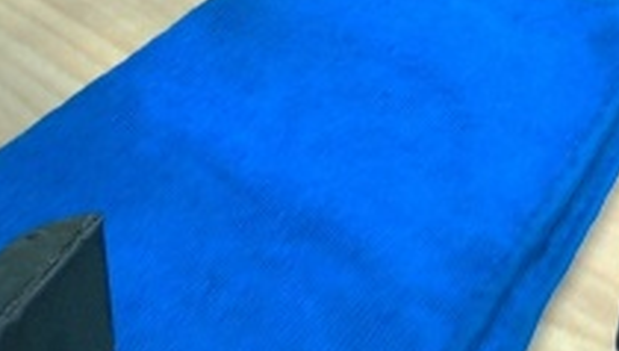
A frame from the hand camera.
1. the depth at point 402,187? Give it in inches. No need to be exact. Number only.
7
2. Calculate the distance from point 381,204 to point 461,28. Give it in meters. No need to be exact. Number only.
0.09
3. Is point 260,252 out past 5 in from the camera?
Yes.
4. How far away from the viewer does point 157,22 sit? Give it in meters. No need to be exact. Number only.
0.24
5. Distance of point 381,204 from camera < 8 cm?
No.
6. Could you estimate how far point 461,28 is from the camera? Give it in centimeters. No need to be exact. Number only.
24
